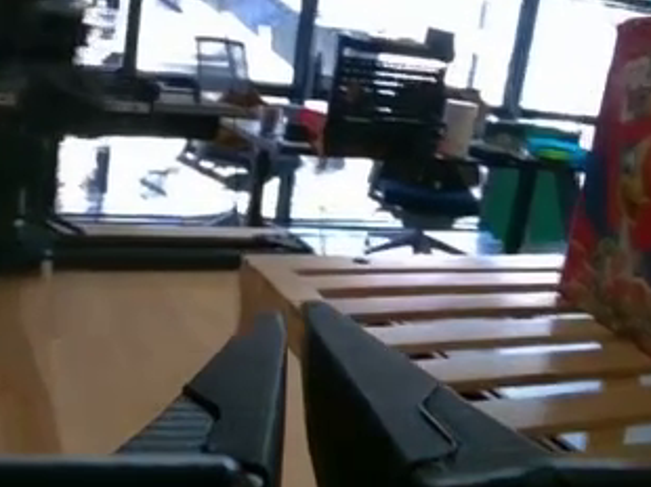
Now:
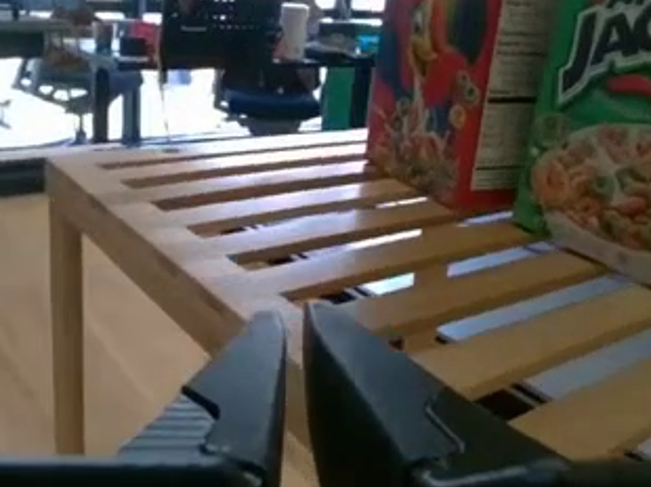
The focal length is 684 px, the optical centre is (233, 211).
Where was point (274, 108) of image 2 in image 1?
[430, 202]
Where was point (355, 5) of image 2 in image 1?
[524, 104]
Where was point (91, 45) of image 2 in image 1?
[256, 127]
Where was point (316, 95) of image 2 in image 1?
[474, 193]
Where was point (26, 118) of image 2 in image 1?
[183, 189]
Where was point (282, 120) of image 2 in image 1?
[438, 215]
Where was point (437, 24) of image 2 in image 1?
out of view
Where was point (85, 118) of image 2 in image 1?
[241, 196]
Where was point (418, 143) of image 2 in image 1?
[623, 287]
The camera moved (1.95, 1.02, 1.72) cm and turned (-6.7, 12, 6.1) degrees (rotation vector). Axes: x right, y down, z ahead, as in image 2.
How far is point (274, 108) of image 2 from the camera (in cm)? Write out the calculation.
In image 1: (430, 202)
Lens distortion: small
Without the rotation = (430, 202) rotated by (6.7, -12, -6.1) degrees = (277, 110)
Shift in x = 277 − 274 = 3 px, too small to triangulate
Depth by eye ≈ 384.5 cm
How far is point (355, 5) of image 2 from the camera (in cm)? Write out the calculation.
In image 1: (524, 104)
Lens distortion: small
Without the rotation = (524, 104) rotated by (6.7, -12, -6.1) degrees = (356, 7)
Shift in y = 7 − 5 = 2 px, too small to triangulate
Depth by eye ≈ 445.1 cm
